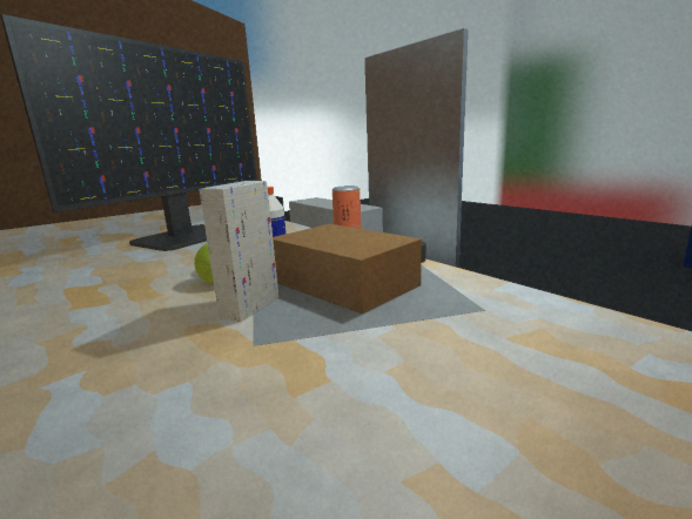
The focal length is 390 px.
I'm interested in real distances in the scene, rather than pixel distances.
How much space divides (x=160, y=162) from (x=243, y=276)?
58.0 centimetres

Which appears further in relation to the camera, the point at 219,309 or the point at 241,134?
the point at 241,134

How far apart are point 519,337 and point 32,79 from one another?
915 mm

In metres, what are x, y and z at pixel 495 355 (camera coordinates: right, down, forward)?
(0.159, 0.102, 0.413)

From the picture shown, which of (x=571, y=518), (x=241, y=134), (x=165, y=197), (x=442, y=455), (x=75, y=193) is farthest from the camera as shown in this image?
(x=241, y=134)

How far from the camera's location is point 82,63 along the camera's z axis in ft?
2.563

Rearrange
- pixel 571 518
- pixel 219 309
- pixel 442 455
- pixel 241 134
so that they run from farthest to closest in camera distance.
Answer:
pixel 241 134
pixel 219 309
pixel 442 455
pixel 571 518

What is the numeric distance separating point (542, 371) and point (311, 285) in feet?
1.086

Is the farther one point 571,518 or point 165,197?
point 165,197

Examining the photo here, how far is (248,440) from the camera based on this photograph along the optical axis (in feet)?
1.025

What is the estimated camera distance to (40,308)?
1.989ft

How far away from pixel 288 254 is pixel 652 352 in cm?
47.5

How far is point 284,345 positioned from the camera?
45.6 centimetres

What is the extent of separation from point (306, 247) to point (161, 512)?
0.377m

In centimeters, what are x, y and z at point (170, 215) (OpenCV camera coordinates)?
(-44.0, -11.1, 99.1)

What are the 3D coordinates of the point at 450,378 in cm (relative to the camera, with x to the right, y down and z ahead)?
(10.2, 11.6, 37.7)

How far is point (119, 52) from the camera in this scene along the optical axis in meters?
0.835

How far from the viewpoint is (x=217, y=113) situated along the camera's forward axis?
1.061 m

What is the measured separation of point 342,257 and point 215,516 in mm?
332

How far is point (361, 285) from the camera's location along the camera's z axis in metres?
0.514

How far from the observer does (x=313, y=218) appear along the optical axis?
2614 millimetres

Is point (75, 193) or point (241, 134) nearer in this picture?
point (75, 193)

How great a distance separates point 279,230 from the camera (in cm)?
78.4
